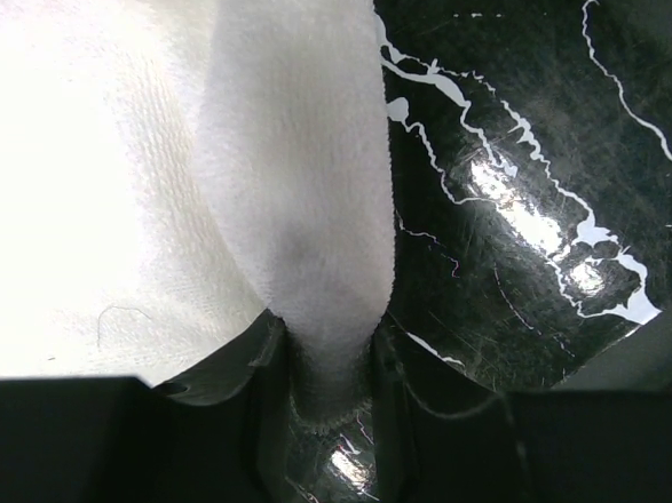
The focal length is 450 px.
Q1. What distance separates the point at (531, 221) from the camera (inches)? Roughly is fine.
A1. Around 5 inches.

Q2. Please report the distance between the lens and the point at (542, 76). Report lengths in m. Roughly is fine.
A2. Estimated at 0.13 metres.

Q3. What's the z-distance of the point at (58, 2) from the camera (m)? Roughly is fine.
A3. I'd say 0.13 metres.

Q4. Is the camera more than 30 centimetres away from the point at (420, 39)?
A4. no

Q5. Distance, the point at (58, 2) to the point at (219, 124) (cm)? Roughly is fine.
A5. It's about 7 centimetres.

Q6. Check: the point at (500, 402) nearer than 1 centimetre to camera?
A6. no

